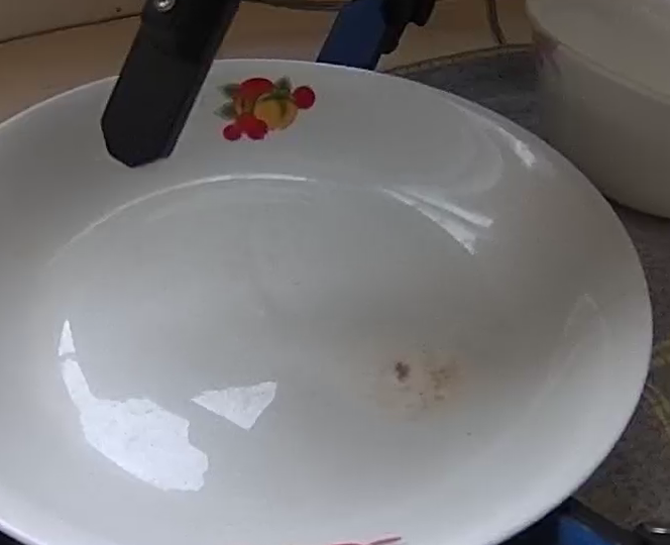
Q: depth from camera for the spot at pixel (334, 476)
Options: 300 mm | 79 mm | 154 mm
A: 154 mm
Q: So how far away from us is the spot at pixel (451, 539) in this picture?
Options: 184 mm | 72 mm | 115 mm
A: 115 mm
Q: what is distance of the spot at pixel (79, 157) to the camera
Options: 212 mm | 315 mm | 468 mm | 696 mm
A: 212 mm
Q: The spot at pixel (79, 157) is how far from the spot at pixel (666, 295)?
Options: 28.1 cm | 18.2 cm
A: 18.2 cm
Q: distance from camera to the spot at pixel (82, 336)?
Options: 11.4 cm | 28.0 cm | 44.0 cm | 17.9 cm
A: 17.9 cm
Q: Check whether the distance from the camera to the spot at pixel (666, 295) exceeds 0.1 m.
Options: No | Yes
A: Yes
